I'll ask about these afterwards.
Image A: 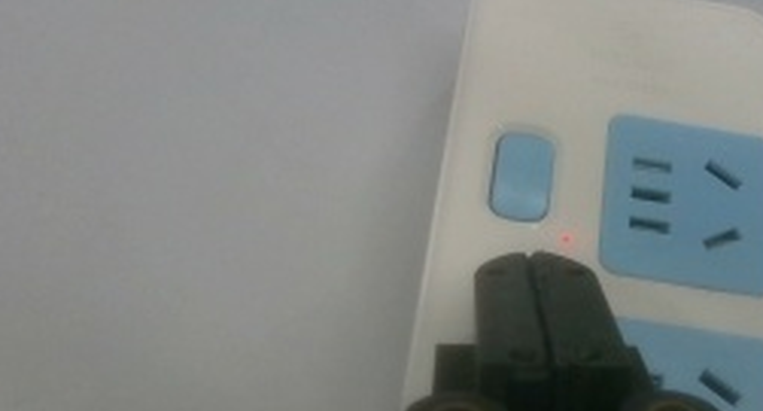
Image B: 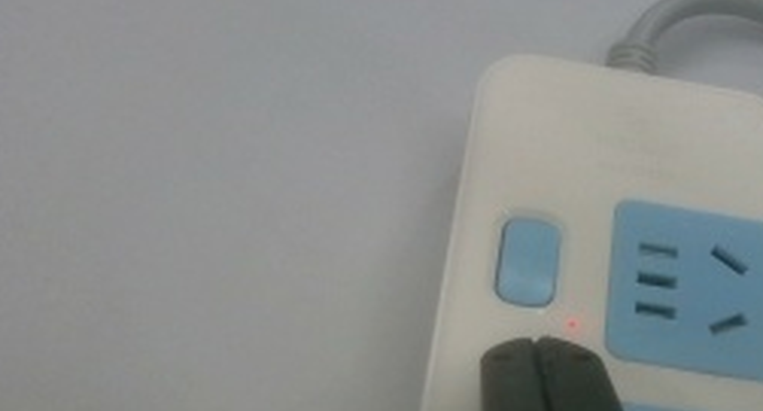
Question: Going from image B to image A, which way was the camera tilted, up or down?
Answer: Down

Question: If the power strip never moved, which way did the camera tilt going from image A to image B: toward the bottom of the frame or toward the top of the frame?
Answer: Toward the top of the frame

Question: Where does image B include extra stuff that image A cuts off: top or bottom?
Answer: Top

